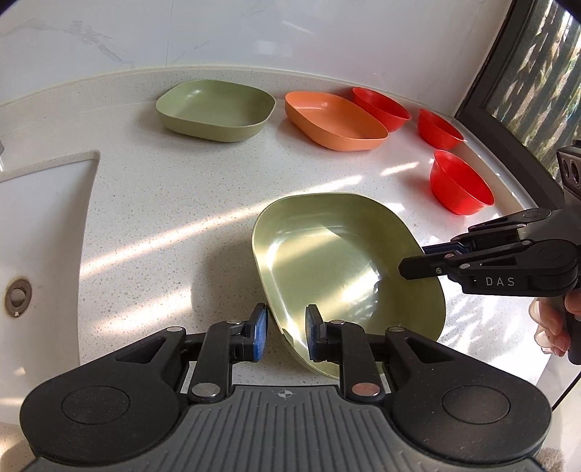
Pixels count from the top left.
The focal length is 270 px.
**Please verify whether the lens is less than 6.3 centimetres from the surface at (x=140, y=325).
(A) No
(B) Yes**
A

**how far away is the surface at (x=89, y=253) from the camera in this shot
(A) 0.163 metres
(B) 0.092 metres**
A

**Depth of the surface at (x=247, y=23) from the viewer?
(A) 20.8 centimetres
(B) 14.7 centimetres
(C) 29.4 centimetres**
C

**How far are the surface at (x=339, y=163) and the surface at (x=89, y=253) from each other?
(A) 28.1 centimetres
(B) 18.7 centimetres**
A

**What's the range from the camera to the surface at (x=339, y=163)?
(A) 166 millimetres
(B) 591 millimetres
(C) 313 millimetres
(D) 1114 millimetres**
C

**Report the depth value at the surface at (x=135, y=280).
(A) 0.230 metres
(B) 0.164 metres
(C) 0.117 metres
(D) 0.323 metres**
B

